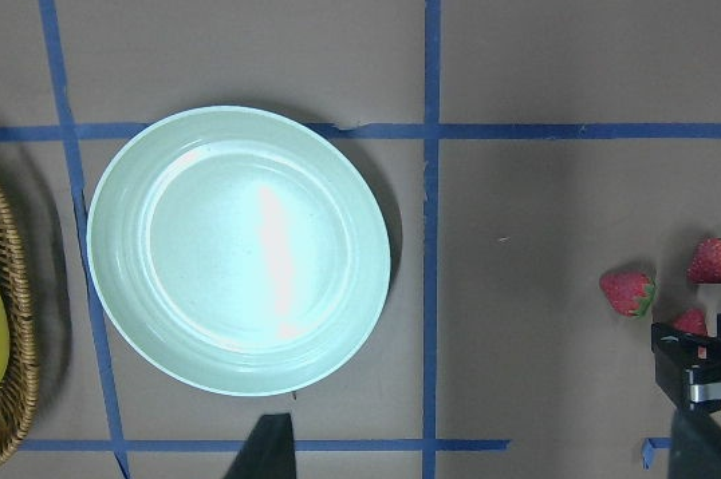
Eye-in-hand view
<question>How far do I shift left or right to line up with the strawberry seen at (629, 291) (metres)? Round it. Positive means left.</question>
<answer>-0.11</answer>
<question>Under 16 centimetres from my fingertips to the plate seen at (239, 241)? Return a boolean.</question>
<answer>False</answer>
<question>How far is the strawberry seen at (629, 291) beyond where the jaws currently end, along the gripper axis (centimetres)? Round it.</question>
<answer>26</answer>
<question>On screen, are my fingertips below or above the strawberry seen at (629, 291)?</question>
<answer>Below</answer>
